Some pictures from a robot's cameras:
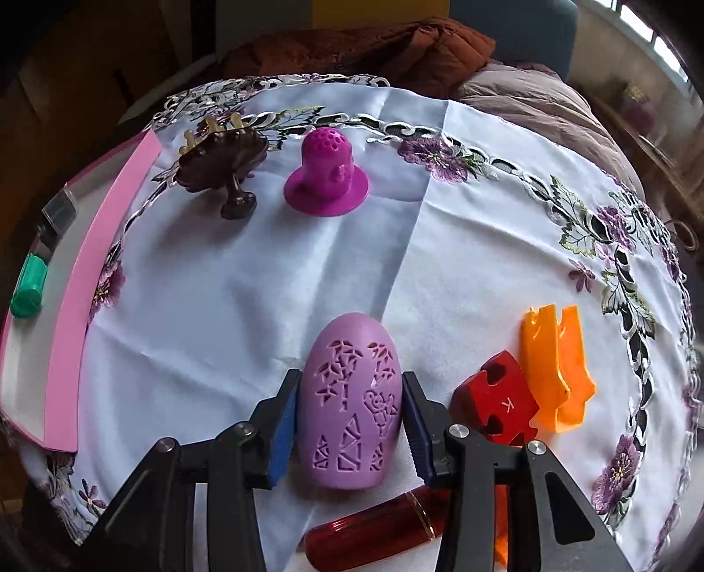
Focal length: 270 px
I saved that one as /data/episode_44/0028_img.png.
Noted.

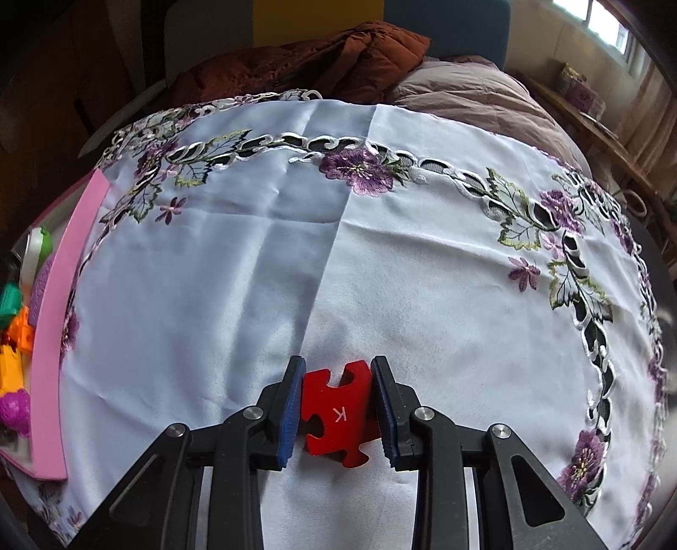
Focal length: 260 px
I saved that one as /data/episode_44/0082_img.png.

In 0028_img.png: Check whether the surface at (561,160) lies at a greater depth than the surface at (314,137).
Yes.

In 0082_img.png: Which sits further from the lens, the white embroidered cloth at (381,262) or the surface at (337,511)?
It would be the white embroidered cloth at (381,262).

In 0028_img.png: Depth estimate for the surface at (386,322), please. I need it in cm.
It's 13.3 cm away.

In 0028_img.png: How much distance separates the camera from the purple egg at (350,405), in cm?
Around 9.4 cm.

